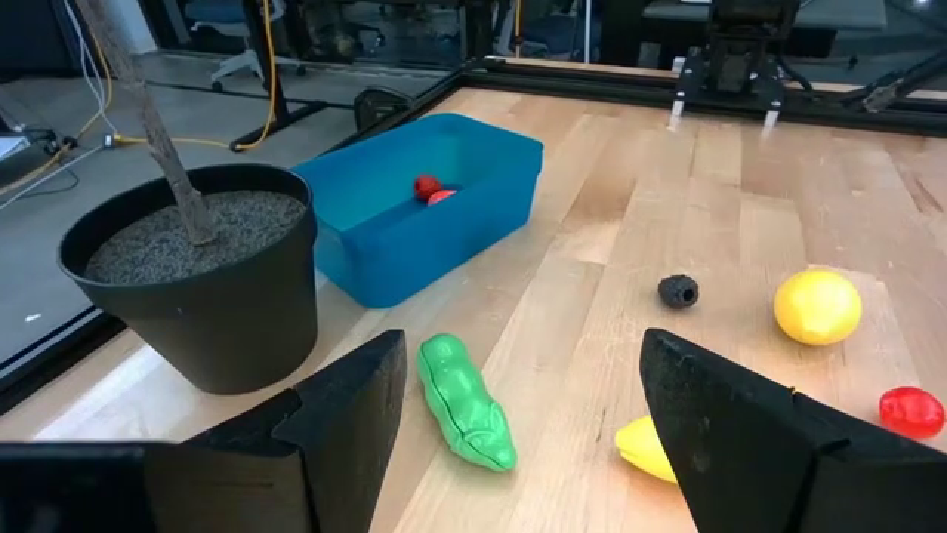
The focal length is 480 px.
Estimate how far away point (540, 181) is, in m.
0.474
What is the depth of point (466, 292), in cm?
34.3
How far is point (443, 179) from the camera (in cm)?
46.1
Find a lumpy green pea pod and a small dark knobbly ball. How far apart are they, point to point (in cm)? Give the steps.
Lumpy green pea pod: pixel (465, 407), depth ≈ 23.2 cm
Small dark knobbly ball: pixel (678, 289), depth ≈ 31.2 cm
Offset in the image plane ≈ 14.7 cm
Depth offset = 31.2 - 23.2 = 8.0 cm
Distance = √(offset in the image plane² + depth offset²) = √(14.7² + 8.0²) = 16.7 cm
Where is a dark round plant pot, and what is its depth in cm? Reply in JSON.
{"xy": [225, 320], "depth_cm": 23.2}
